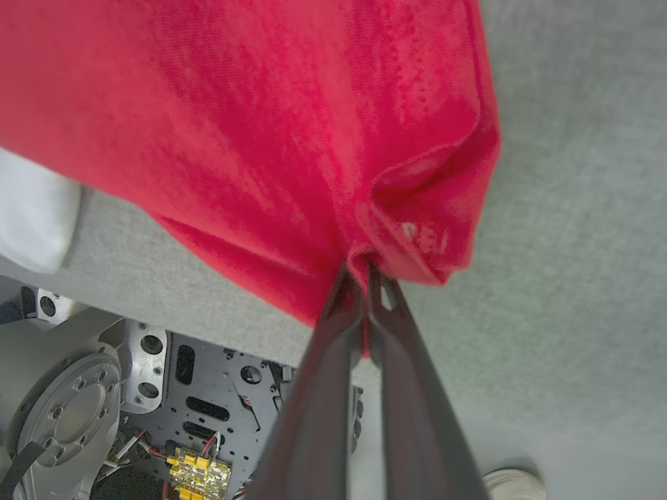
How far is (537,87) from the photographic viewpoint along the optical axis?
89mm

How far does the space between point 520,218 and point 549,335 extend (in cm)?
4.6

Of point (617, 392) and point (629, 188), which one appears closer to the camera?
point (629, 188)

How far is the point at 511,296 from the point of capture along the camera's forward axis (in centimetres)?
11.3

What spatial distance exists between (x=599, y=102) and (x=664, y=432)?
13.0cm

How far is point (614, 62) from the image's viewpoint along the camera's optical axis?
0.266ft

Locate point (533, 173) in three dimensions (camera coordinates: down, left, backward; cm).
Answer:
(-2.3, -6.1, -9.7)

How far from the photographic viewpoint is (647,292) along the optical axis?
102 mm

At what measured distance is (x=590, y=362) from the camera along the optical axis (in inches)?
4.53

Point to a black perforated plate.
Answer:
(222, 396)

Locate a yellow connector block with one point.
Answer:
[199,475]

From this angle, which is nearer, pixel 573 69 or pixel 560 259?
pixel 573 69

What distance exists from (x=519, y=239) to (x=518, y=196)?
1.4cm

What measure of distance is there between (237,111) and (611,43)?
0.105 m

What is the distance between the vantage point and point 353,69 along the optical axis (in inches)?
3.59

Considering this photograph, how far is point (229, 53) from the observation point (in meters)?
0.098

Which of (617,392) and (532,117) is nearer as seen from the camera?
(532,117)

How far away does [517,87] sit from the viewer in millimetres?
90

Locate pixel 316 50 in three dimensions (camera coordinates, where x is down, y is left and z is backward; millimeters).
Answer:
(-55, 5, -92)

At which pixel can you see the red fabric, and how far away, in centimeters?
(230, 126), 10.6 centimeters
